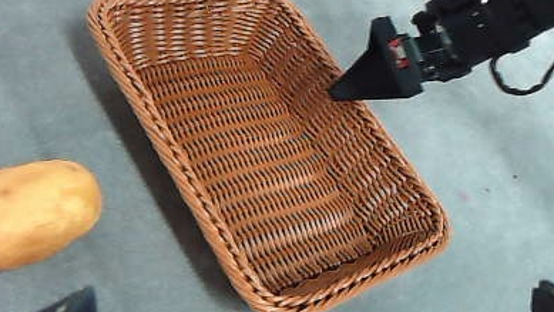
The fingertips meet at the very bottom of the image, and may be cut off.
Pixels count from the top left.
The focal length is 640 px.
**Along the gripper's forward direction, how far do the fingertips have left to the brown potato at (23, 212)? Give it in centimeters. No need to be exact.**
24 centimeters.

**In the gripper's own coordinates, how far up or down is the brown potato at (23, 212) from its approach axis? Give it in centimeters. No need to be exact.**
Down 8 centimeters.

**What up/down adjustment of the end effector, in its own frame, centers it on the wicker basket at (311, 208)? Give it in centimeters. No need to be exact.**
Down 14 centimeters.

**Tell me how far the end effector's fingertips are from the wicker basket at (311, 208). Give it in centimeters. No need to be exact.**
41 centimeters.

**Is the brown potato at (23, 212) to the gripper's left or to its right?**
Left.

